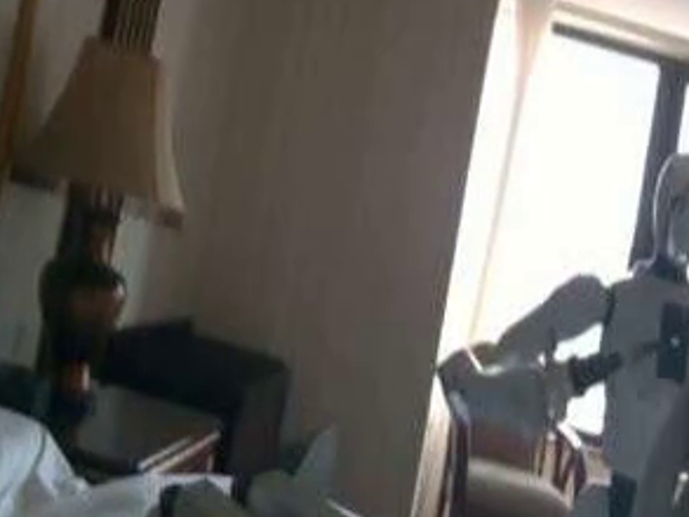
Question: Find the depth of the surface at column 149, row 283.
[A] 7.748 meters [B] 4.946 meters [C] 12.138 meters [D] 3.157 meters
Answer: D

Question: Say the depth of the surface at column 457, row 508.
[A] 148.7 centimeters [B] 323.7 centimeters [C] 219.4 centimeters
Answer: B

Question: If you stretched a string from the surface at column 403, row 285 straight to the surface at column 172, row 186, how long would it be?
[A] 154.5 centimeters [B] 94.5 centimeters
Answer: A

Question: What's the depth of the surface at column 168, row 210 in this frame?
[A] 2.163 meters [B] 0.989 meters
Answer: A

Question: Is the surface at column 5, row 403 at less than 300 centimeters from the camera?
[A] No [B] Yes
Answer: B

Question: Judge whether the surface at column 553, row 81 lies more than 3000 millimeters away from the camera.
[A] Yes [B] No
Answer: A

